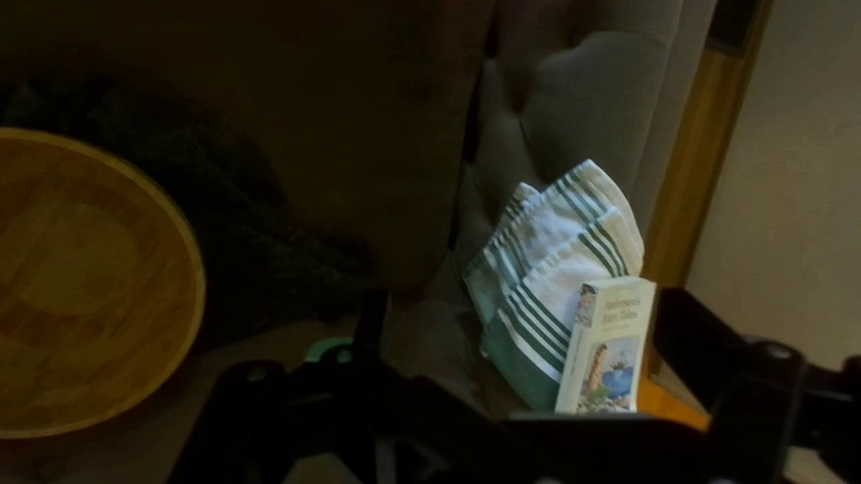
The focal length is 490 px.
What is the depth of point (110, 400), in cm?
47.9
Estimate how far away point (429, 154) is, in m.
0.768
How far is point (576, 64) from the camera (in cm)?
62.8
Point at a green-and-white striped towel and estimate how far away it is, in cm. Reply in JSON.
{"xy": [566, 240], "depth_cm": 58.6}
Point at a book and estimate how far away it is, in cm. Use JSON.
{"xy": [599, 382], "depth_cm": 60.3}
